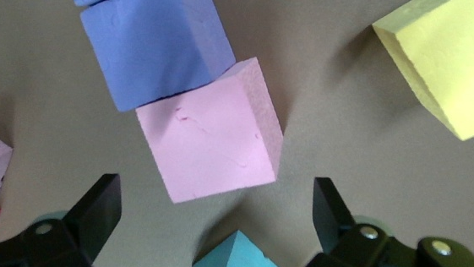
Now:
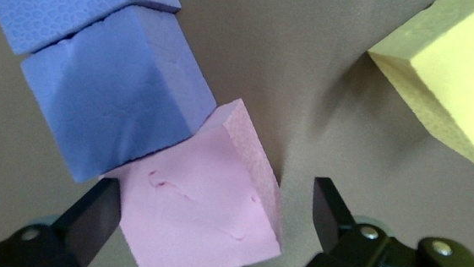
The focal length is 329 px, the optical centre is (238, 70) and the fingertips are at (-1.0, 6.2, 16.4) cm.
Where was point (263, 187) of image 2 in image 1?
[266, 130]
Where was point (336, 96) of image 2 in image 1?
[341, 62]
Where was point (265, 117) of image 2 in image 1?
[276, 75]
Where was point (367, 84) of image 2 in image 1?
[369, 53]
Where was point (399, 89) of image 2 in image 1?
[396, 60]
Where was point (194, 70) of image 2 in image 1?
[218, 29]
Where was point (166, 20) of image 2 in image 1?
out of view
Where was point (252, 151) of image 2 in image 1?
[260, 100]
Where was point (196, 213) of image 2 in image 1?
[211, 143]
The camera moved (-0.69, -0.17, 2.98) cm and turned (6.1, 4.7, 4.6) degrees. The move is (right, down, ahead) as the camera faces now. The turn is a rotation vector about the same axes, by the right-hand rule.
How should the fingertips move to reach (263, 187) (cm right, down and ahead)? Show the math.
Same point in image 1: (266, 130)
Lens distortion: small
Corrected for the turn = (266, 130) rotated by (-6.1, -4.7, -4.6) degrees = (246, 165)
Parallax in y = 165 - 187 = -22 px
Pixels from centre = 165 - 70 = 95 px
Depth = (focal length * move down - pixels from centre * move ahead) / parallax = (329 * (-0.17) - 95 * 2.98) / (-22) = (-55.93 - 283.1) / (-22) = -339.03 / (-22) = 15.4 cm
Right of the camera = (x - centre x) * depth / focal length = (263 - 238) * 15.4 / 329 = 1.2 cm
Down from the camera = (y - centre y) * depth / focal length = (187 - 70) * 15.4 / 329 = 5.5 cm
From the fingertips = (right, down, depth) - fingertips = (1.2, 5.5, 15.4) - (-1.0, 6.2, 16.4) = (2.2, -0.7, -1.0) cm
Would closing now pinch that exact spot? maybe
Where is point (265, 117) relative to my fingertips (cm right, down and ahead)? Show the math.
Same point in image 1: (276, 75)
Lens distortion: small
Corrected for the turn = (276, 75) rotated by (-6.1, -4.7, -4.6) degrees = (251, 108)
Parallax in x = 251 - 265 = -14 px
Pixels from centre = 251 - 238 = 13 px
Depth = (focal length * move right - pixels from centre * move ahead) / parallax = (329 * (-0.69) - 13 * 2.98) / (-14) = (-227.01 - 38.74) / (-14) = -265.75 / (-14) = 19.0 cm
Right of the camera = (x - centre x) * depth / focal length = (265 - 238) * 19.0 / 329 = 1.6 cm
Down from the camera = (y - centre y) * depth / focal length = (117 - 70) * 19.0 / 329 = 2.7 cm
From the fingertips = (right, down, depth) - fingertips = (1.6, 2.7, 19.0) - (-1.0, 6.2, 16.4) = (2.6, -3.5, 2.6) cm
Would closing now pinch that exact spot? no
